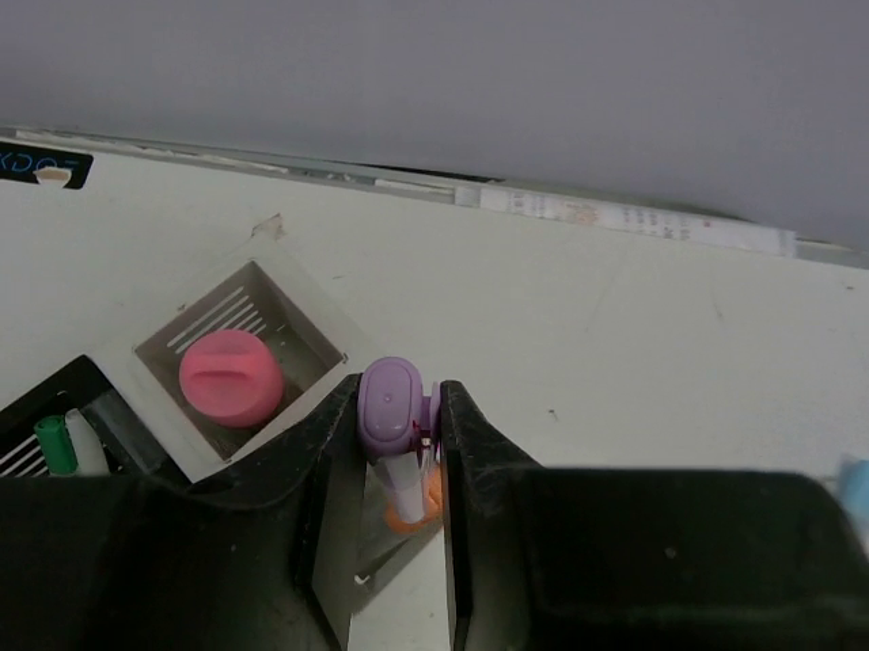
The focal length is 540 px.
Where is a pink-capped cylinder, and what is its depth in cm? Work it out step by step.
Pixel: (231, 376)
Opposite edges: (179, 378), (283, 378)
Apparent size = 283 - 179 = 104 px
True size ≈ 4.5 cm
Depth = focal length · true size / apparent size = 540 · 4.5 / 104 = 23.4 cm
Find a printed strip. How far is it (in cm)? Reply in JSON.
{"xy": [611, 217], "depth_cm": 47.7}
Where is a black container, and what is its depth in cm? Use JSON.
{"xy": [102, 393], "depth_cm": 25.1}
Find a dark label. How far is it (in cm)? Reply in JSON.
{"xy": [41, 167], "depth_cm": 42.9}
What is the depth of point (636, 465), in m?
0.40
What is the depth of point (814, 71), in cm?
33.8
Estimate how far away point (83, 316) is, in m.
0.39
